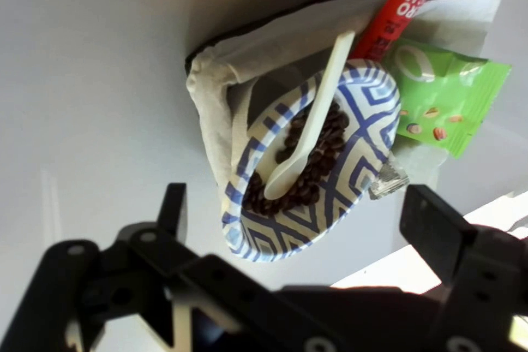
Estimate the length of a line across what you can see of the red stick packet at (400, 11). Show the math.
Real size ≈ 1.9 cm
Edges: (386, 1), (411, 19)
Size in the image = √((411 − 386)² + (19 − 1)²) = 31 px
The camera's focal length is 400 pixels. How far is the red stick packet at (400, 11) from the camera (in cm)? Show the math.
Depth = focal length × real size ÷ size in the image = 400 × 1.9 ÷ 31 = 24.5 cm
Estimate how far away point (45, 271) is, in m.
0.10
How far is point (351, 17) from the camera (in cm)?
24.8
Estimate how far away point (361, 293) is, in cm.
9.5
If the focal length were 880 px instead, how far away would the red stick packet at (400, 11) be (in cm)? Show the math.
Depth = focal length × real size ÷ size in the image = 880 × 1.9 ÷ 31 = 53.9 cm
